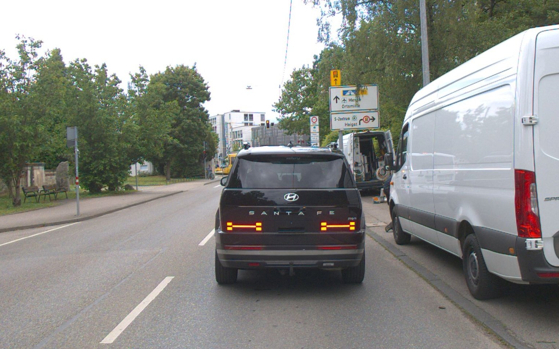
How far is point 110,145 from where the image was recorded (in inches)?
1381

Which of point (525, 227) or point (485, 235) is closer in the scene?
point (525, 227)

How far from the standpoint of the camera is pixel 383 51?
71.3 feet

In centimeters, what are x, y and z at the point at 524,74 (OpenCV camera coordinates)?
(220, -85, 520)

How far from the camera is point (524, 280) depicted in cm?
552

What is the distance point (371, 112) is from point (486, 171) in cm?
1812

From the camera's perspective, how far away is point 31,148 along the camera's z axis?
2309cm

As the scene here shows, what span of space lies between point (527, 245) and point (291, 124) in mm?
60905

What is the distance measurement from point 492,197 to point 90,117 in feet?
97.6

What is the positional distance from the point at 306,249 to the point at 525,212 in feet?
8.16

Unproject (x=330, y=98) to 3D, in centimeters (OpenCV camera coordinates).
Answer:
(212, -300, 2411)

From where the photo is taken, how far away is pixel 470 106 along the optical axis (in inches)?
261

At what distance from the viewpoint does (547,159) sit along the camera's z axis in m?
5.00

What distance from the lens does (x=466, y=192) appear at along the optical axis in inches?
261

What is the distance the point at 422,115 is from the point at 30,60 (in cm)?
1838

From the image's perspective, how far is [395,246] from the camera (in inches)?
411

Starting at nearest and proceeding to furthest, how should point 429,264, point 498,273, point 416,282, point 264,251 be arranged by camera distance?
point 498,273
point 264,251
point 416,282
point 429,264

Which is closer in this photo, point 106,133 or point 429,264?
point 429,264

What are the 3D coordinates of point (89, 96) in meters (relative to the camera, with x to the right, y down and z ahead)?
(-10.28, -4.06, 32.01)

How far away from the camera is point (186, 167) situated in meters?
73.2

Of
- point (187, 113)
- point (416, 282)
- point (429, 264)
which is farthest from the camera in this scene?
point (187, 113)

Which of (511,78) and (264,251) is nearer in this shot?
(511,78)

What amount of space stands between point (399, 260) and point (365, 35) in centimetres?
1499
